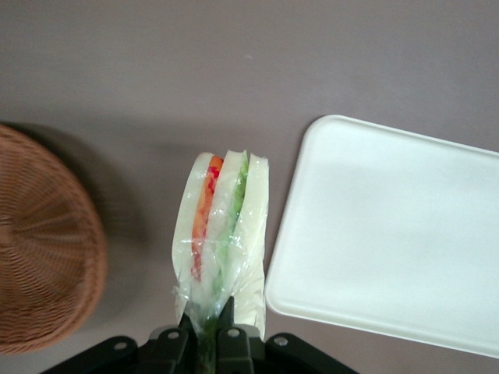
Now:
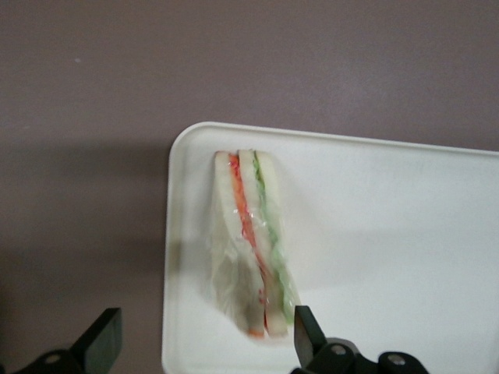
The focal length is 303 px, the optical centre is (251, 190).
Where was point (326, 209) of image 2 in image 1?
[411, 194]
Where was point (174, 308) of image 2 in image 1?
[279, 253]
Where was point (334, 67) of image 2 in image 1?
[441, 84]
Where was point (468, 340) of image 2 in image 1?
out of view
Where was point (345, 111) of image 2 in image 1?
[443, 119]
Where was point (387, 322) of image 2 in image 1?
[440, 290]
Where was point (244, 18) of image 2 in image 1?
[380, 38]
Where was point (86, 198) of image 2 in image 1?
hidden
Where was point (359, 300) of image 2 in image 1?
[421, 268]
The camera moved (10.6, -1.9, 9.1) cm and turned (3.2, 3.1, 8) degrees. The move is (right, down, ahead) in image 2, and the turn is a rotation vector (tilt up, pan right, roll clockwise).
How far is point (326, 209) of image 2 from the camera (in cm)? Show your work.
In image 1: (411, 194)
Lens distortion: small
Without the rotation = (411, 194) rotated by (-3.2, -3.1, -8) degrees = (391, 190)
Shift in x = 391 − 326 = 65 px
Pixels from centre = 391 − 251 = 140 px
Depth = (focal length × move right − pixels from centre × move ahead) ÷ shift = (303 × 10.6 − 140 × 9.1) ÷ 65 = (3211.8 − 1274) ÷ 65 = 1937.8 ÷ 65 = 29.8 cm
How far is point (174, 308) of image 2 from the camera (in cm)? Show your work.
In image 1: (279, 253)
Lens distortion: small
Without the rotation = (279, 253) rotated by (-3.2, -3.1, -8) degrees = (273, 267)
Shift in x = 273 − 174 = 99 px
Pixels from centre = 273 − 251 = 22 px
Depth = (focal length × move right − pixels from centre × move ahead) ÷ shift = (303 × 10.6 − 22 × 9.1) ÷ 99 = (3211.8 − 200.2) ÷ 99 = 3011.6 ÷ 99 = 30.4 cm
